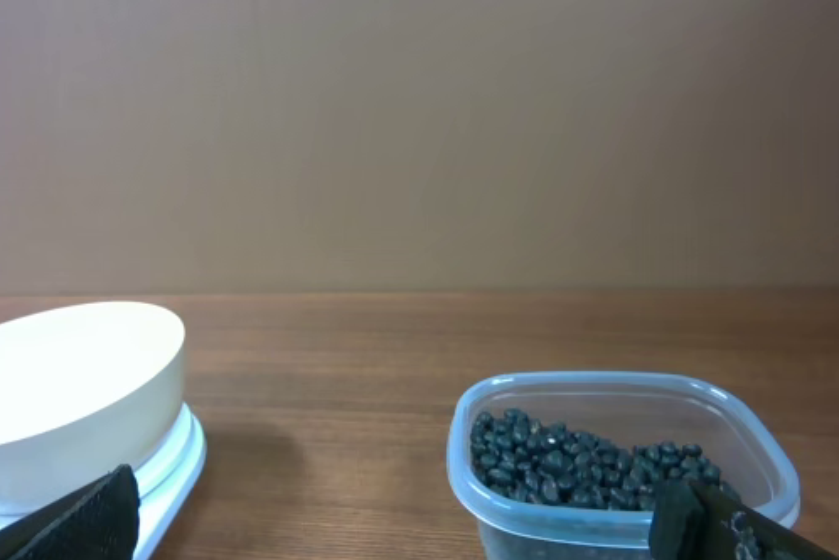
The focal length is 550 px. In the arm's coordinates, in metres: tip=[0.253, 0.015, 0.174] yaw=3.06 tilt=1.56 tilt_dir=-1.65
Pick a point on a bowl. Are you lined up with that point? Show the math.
Bowl: pixel (41, 397)
Spot straight below the gripper: below the picture
Offset right in the picture ≈ -0.258 m
Offset up in the picture ≈ 0.238 m
Picture right, in the arm's axes = (cos(yaw), sin(yaw)) = (cos(3.06), sin(3.06)) = (-0.997, 0.082)
Picture up, in the arm's axes = (-sin(yaw), cos(yaw)) = (-0.082, -0.997)
Move = offset right × picture right + offset up × picture up = -0.258 × (-0.997, 0.082) + 0.238 × (-0.082, -0.997) = (0.238, -0.258) m
New position = tip + move = (0.253, 0.015) + (0.238, -0.258) = (0.491, -0.243) m
Distance to move = √(0.238² + (-0.258)²) = 0.351 m
Lined up (within 0.02 m)? 0.351 ≥ 0.02, so no
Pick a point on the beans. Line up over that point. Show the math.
Beans: pixel (578, 464)
Spot straight below the gripper: below the picture
Offset right in the picture ≈ 0.084 m
Offset up in the picture ≈ 0.153 m
Picture right, in the arm's axes = (cos(yaw), sin(yaw)) = (cos(3.06), sin(3.06)) = (-0.997, 0.082)
Picture up, in the arm's axes = (-sin(yaw), cos(yaw)) = (-0.082, -0.997)
Move = offset right × picture right + offset up × picture up = 0.084 × (-0.997, 0.082) + 0.153 × (-0.082, -0.997) = (-0.096, -0.146) m
New position = tip + move = (0.253, 0.015) + (-0.096, -0.146) = (0.157, -0.131) m
Distance to move = √((-0.096)² + (-0.146)²) = 0.175 m
Lined up already (within 0.02 m)? 0.175 ≥ 0.02, so no
